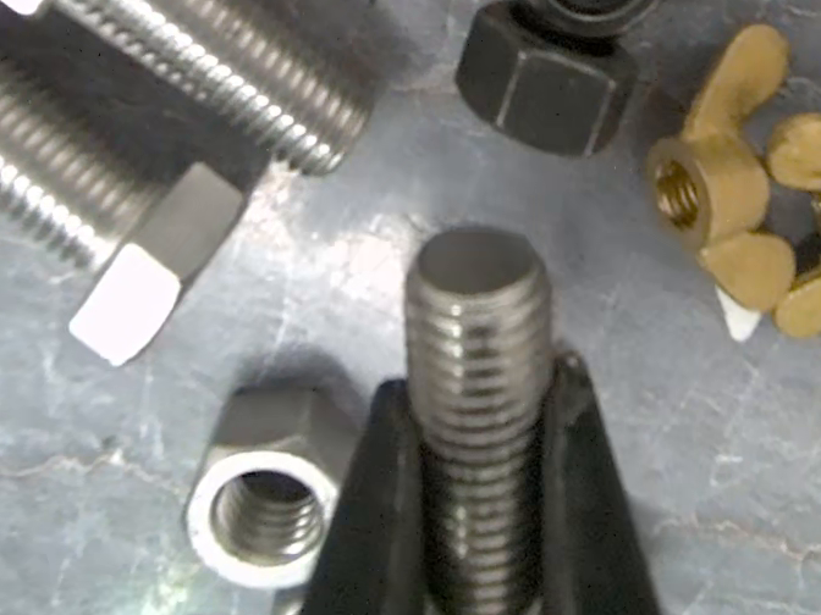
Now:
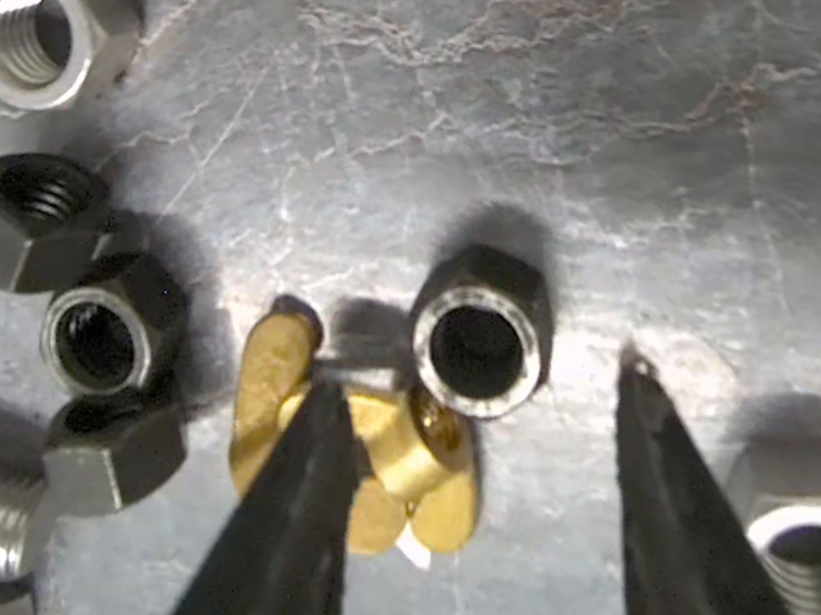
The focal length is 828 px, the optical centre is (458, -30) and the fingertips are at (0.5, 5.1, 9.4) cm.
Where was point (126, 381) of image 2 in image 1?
[606, 14]
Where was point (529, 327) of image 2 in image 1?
out of view
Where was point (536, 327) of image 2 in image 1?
out of view
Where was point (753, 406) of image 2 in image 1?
out of view
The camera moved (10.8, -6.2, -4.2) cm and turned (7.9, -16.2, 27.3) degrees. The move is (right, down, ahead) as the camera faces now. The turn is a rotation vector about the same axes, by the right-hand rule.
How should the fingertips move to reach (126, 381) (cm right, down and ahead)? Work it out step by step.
Match in image 1: (606, 14)
Lens distortion: small
With the camera's turn undone = (606, 14) rotated by (-7.9, 16.2, -27.3) degrees = (895, -4)
Disparity in x = 895 − 126 = 769 px
Pixels from centre = 895 − 458 = 437 px
Depth = (focal length × move right − pixels from centre × move ahead) / disparity = (828 × 10.8 − 437 × (-4.2)) / 769 = (8942.4 − (-1835.4)) / 769 = 10777.8 / 769 = 14.0 cm
Right of the camera ≈ -5.6 cm
Down from the camera ≈ 6.5 cm
From the fingertips = (right, down, depth) − fingertips = (-5.6, 6.5, 14.0) − (0.5, 5.1, 9.4) = (-6.1, 1.4, 4.6) cm
Is that point where the fingertips would close? no
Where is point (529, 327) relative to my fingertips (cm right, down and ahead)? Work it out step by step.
Match in image 1: out of view, so can't triangulate
Estimated depth ≈ 12.6 cm
Right of the camera ≈ 1.1 cm
Down from the camera ≈ 5.1 cm
From the fingertips = (right, down, depth) − fingertips = (1.1, 5.1, 12.6) − (0.5, 5.1, 9.4) = (0.6, 0.0, 3.2) cm
Is that point where the fingertips would close? no
